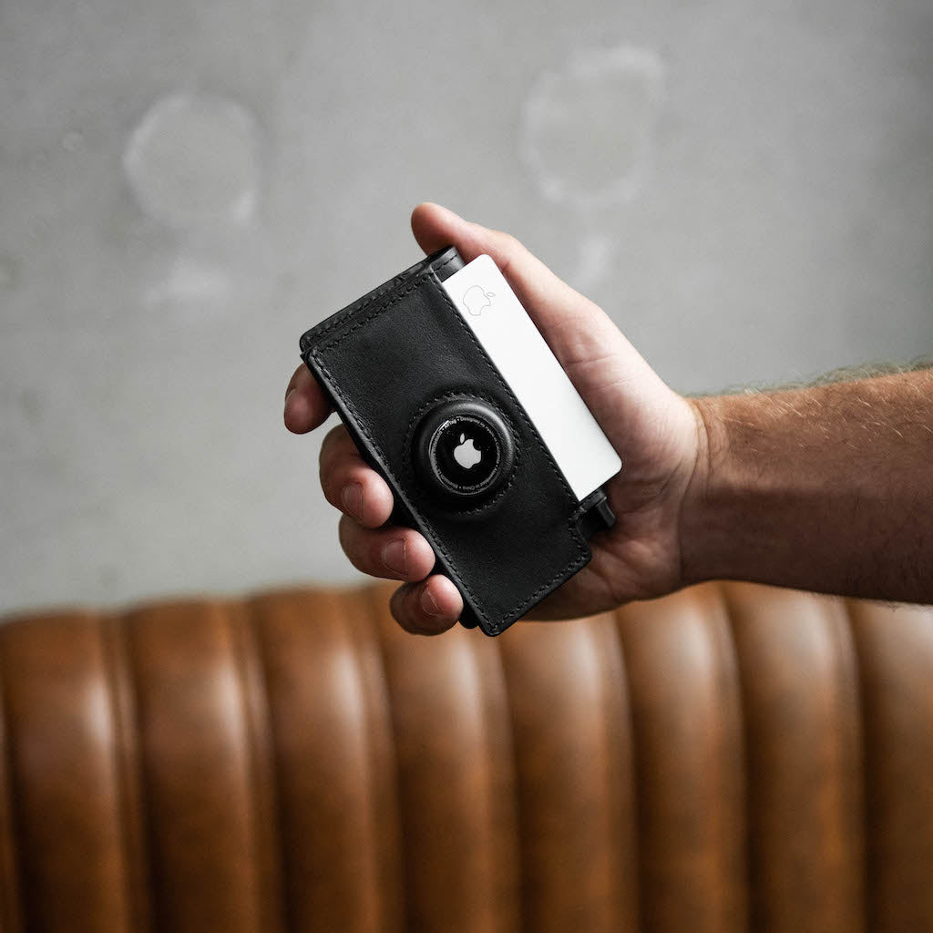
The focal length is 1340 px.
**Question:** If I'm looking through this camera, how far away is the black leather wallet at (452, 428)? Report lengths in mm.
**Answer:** 432 millimeters, roughly.

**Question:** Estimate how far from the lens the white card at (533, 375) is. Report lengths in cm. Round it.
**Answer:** It's roughly 45 centimeters from the lens.

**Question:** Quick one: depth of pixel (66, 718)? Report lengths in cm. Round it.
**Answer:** Close to 57 centimeters.

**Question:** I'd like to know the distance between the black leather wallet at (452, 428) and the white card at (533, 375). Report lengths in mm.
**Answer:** About 35 millimeters, straight-line.

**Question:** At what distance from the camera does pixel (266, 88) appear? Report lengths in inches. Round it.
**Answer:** Depth: 24 inches.

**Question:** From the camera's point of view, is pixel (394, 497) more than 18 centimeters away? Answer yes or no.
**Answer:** Yes.

